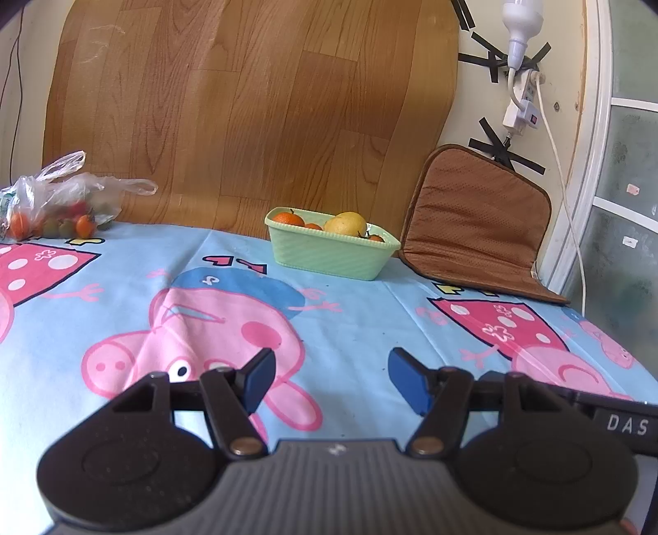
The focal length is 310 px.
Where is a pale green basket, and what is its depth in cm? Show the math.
Location: (329, 252)
Edge pixels: (269, 233), (389, 257)
Size in pixels = sqrt((389 - 269)^2 + (257 - 233)^2) = 122 px
Physical size ≈ 14.7 cm
Distance from the camera = focal length * physical size / size in pixels = 310 * 14.7 / 122 = 37.4 cm
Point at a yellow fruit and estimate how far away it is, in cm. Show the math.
Location: (346, 223)
Edge pixels: (328, 220), (367, 226)
Size in pixels = sqrt((367 - 328)^2 + (226 - 220)^2) = 39 px
Physical size ≈ 5.5 cm
Distance from the camera = focal length * physical size / size in pixels = 310 * 5.5 / 39 = 43.7 cm
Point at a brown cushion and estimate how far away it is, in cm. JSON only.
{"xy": [477, 222], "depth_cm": 56.1}
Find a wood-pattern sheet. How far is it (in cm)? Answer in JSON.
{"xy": [247, 107], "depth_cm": 40.9}
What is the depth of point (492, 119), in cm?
49.0
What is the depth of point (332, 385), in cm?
19.3
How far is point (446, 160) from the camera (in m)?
0.502
